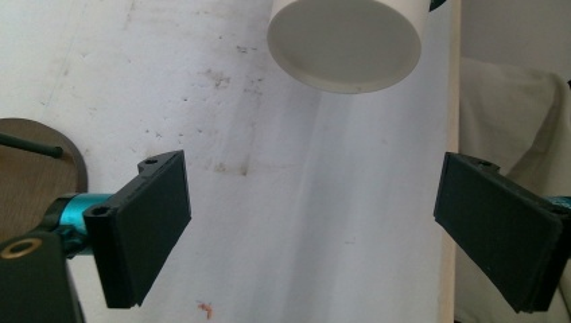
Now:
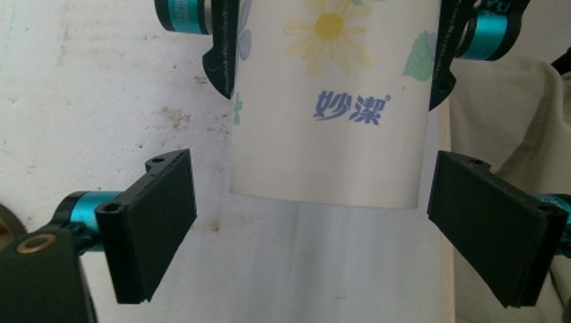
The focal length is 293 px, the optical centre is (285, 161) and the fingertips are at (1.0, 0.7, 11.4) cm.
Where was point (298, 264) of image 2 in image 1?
[313, 210]
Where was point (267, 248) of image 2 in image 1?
[287, 193]
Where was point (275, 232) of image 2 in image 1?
[295, 180]
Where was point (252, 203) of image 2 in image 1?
[277, 154]
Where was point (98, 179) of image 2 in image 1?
[147, 123]
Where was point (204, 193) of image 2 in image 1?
[236, 142]
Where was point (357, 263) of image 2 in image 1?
[366, 214]
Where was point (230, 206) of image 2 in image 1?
[258, 155]
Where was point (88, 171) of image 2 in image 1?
[139, 116]
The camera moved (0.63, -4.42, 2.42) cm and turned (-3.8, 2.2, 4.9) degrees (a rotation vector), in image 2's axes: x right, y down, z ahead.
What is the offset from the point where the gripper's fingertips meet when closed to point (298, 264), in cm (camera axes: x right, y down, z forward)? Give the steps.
In image 1: (313, 210)
Lens distortion: small
With the camera's turn undone = (313, 210) rotated by (3.8, -2.2, -4.9) degrees = (305, 188)
Parallax in y = 188 - 264 = -76 px
Pixels from centre = 188 - 161 = 27 px
Depth = (focal length * move down - pixels from centre * move ahead) / parallax = (293 * (-4.42) - 27 * 2.42) / (-76) = (-1295.06 - 65.34) / (-76) = -1360.4 / (-76) = 17.9 cm
Right of the camera = (x - centre x) * depth / focal length = (298 - 285) * 17.9 / 293 = 0.8 cm
Down from the camera = (y - centre y) * depth / focal length = (264 - 161) * 17.9 / 293 = 6.3 cm
Offset = (right, down, depth) - fingertips = (0.8, 6.3, 17.9) - (1.0, 0.7, 11.4) = (-0.2, 5.6, 6.5) cm
Between the fingers? no
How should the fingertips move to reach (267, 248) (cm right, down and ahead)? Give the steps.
In image 1: (287, 193)
Lens distortion: small
With the camera's turn undone = (287, 193) rotated by (3.8, -2.2, -4.9) degrees = (278, 174)
Parallax in y = 174 - 248 = -74 px
Pixels from centre = 174 - 161 = 13 px
Depth = (focal length * move down - pixels from centre * move ahead) / parallax = (293 * (-4.42) - 13 * 2.42) / (-74) = (-1295.06 - 31.46) / (-74) = -1326.52 / (-74) = 17.9 cm
Right of the camera = (x - centre x) * depth / focal length = (267 - 285) * 17.9 / 293 = -1.1 cm
Down from the camera = (y - centre y) * depth / focal length = (248 - 161) * 17.9 / 293 = 5.3 cm
Offset = (right, down, depth) - fingertips = (-1.1, 5.3, 17.9) - (1.0, 0.7, 11.4) = (-2.1, 4.6, 6.5) cm
Between the fingers? no
